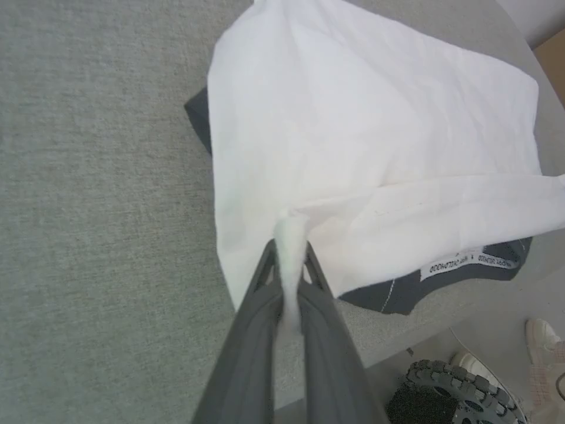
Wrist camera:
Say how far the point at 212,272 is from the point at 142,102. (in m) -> 0.088 m.
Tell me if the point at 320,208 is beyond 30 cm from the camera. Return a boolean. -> False
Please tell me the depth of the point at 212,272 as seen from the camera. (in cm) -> 14.4 cm.
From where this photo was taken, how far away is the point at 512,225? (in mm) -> 221 mm.
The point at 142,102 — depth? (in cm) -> 14.0 cm.
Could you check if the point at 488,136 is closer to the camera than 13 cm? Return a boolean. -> False
